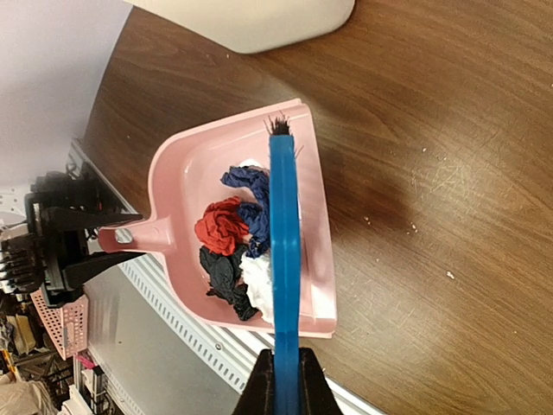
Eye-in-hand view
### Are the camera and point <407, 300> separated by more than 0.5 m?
no

